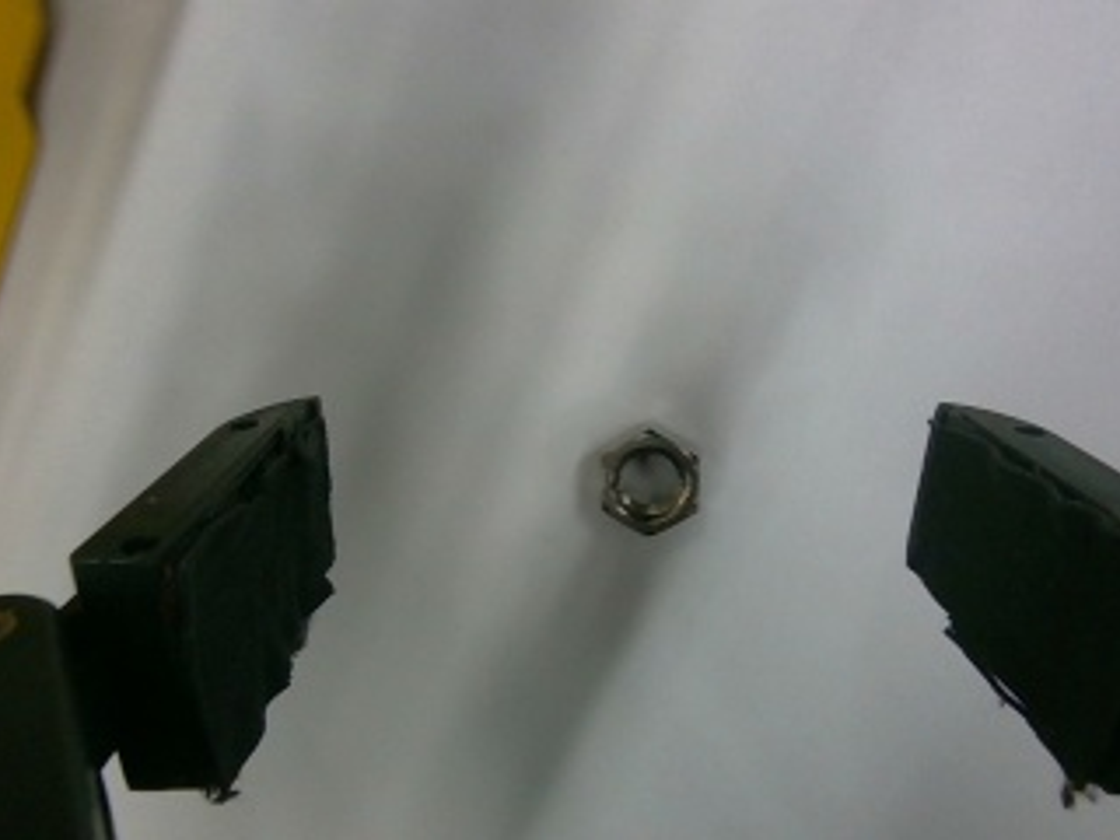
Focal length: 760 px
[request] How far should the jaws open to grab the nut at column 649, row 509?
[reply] 1.9 cm
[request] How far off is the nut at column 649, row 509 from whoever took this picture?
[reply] 16.2 cm
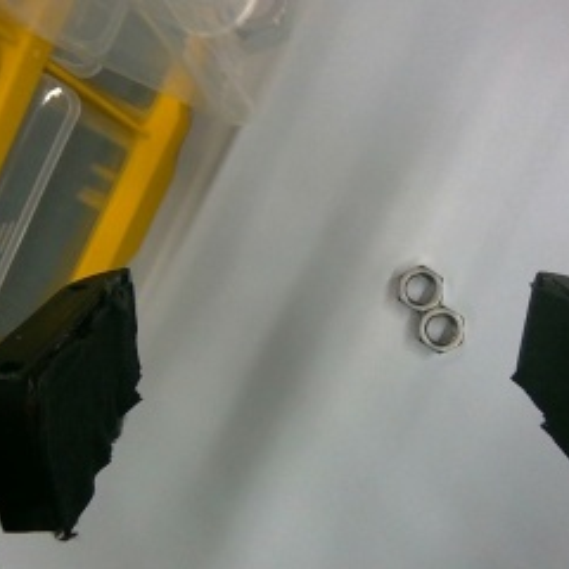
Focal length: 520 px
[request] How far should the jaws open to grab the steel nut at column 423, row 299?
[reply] 2.1 cm
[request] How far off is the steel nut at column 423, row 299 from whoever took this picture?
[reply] 25.6 cm
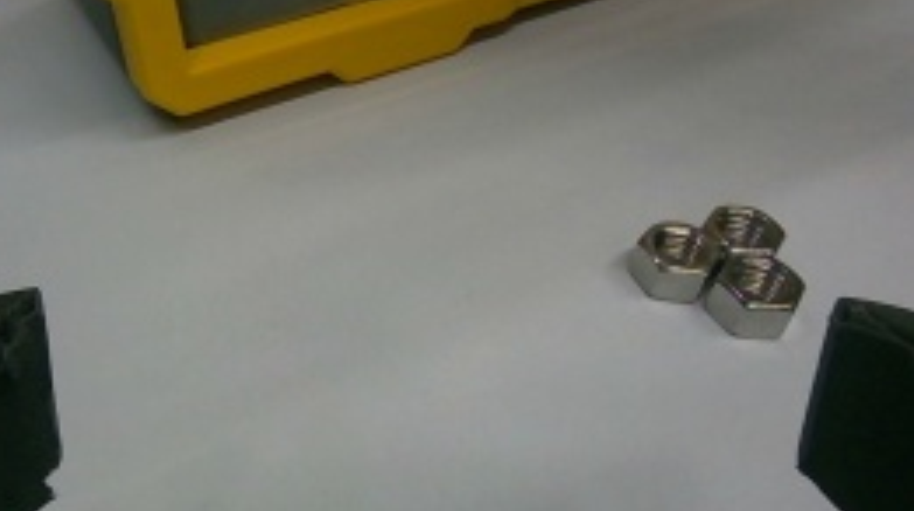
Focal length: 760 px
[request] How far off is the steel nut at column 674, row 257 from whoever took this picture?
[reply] 21.1 cm
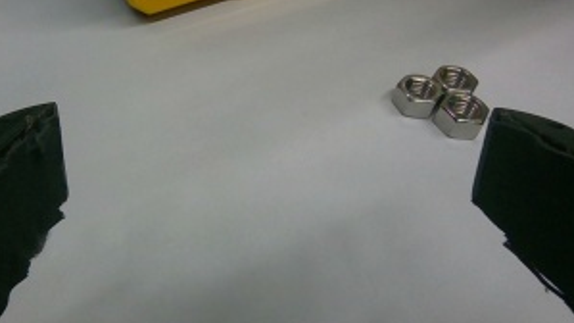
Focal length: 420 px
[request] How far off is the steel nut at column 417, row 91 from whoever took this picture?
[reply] 21.5 cm
